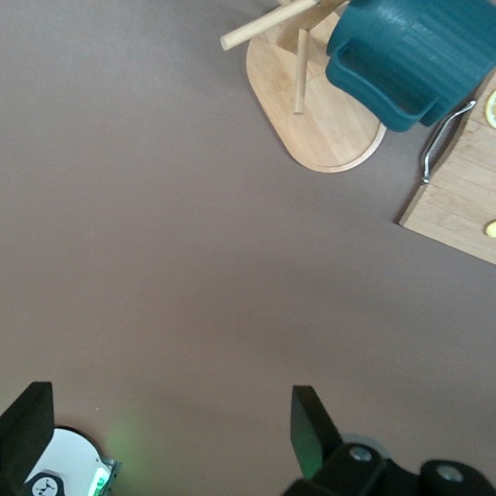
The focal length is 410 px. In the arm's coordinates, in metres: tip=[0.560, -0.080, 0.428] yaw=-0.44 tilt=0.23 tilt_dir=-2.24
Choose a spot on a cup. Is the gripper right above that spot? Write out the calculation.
Cup: at (420, 52)
Spot straight below the gripper: (206, 204)
Offset right in the picture ≈ 0.149 m
Offset up in the picture ≈ 0.151 m
Picture right, in the arm's axes = (cos(yaw), sin(yaw)) = (cos(-0.44), sin(-0.44)) = (0.905, -0.426)
Picture up, in the arm's axes = (-sin(yaw), cos(yaw)) = (0.426, 0.905)
Move = offset right × picture right + offset up × picture up = 0.149 × (0.905, -0.426) + 0.151 × (0.426, 0.905) = (0.199, 0.073) m
Target = tip + move = (0.560, -0.080) + (0.199, 0.073) = (0.759, -0.007) m
Length of the move = √(0.199² + 0.073²) = 0.212 m
Lined up (within 0.02 m)? 0.212 ≥ 0.02, so no
